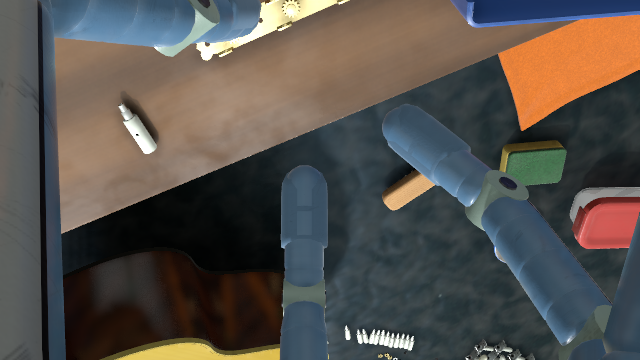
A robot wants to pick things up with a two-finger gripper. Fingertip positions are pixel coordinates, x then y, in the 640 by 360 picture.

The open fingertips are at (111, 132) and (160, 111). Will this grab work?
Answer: Yes

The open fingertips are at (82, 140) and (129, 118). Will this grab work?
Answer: No

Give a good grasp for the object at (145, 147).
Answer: [[115, 134], [159, 115]]

